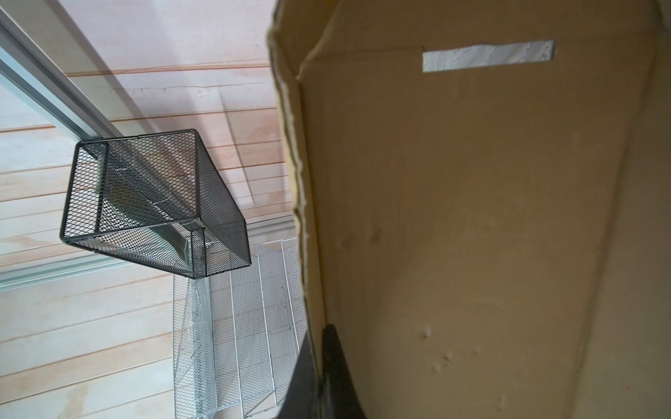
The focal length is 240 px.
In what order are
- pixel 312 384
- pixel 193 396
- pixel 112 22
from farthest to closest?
1. pixel 193 396
2. pixel 112 22
3. pixel 312 384

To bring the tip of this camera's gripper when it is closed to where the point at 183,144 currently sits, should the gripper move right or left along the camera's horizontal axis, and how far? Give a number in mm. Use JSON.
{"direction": "left", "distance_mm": 161}

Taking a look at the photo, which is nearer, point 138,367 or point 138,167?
point 138,167

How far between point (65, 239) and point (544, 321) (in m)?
0.396

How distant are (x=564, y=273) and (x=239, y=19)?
327 mm

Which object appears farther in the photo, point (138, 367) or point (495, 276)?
point (138, 367)

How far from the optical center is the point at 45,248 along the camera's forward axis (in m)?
0.562

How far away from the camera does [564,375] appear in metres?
0.147

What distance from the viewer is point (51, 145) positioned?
12.82 inches

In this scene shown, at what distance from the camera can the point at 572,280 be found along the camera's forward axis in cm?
13.8

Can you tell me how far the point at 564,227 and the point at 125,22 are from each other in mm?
377

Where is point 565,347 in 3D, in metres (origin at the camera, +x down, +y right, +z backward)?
(0.081, 0.151, -0.143)

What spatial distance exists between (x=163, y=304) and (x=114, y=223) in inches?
19.07

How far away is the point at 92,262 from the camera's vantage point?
0.629 metres

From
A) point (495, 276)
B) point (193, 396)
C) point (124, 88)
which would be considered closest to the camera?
point (495, 276)

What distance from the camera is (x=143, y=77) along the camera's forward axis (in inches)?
10.71

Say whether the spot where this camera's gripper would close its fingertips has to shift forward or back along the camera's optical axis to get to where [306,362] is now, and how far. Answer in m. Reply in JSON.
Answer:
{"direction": "back", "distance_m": 0.022}

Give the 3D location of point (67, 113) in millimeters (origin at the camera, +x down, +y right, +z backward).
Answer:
(-88, -254, -237)

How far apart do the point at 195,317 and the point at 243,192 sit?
0.321 metres

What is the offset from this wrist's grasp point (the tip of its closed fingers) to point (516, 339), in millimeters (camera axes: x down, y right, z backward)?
(25, 120, -46)

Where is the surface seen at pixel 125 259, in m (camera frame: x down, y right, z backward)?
(0.068, -0.260, -0.315)

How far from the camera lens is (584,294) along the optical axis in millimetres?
139

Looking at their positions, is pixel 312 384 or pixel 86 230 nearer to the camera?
pixel 312 384

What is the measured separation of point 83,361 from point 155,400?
0.201m

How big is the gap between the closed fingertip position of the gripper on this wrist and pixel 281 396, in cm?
61.8

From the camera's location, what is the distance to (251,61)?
280 mm

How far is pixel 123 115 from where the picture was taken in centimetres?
31.0
